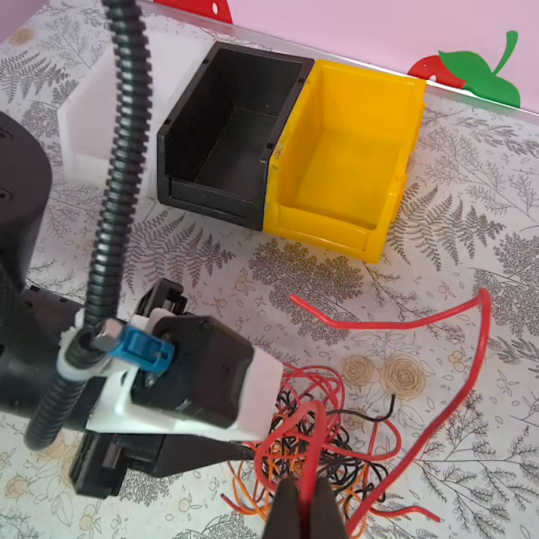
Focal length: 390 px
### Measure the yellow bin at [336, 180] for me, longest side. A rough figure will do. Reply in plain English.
Probably 182 millimeters.

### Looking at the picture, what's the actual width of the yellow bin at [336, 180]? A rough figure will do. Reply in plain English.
Maybe 123 millimeters.

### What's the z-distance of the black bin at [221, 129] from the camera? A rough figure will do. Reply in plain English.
About 484 millimeters from the camera.

